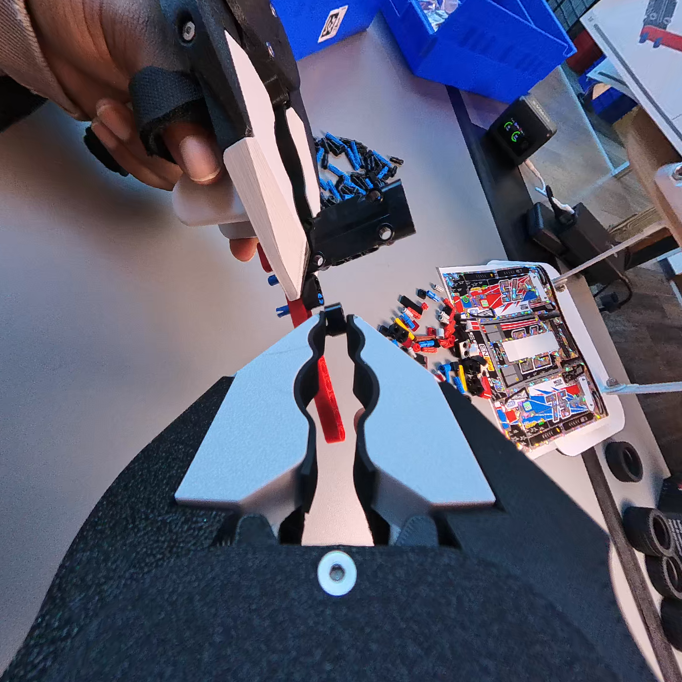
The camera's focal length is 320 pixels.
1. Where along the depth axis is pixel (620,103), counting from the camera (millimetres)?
3662
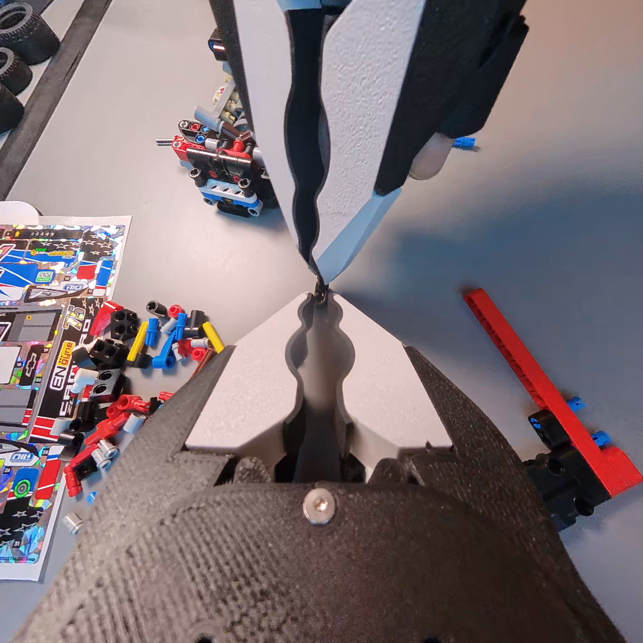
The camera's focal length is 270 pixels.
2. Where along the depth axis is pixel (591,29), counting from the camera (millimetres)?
194
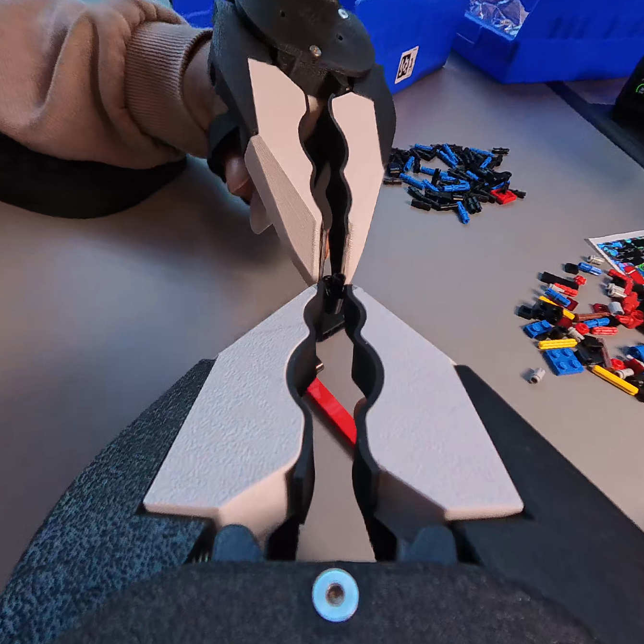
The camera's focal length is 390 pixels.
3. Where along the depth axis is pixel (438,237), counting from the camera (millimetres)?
285
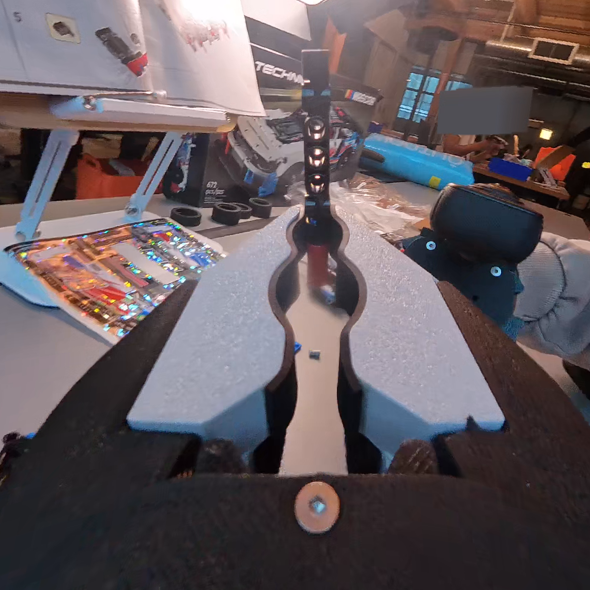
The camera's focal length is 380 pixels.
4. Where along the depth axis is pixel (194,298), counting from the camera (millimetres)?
93
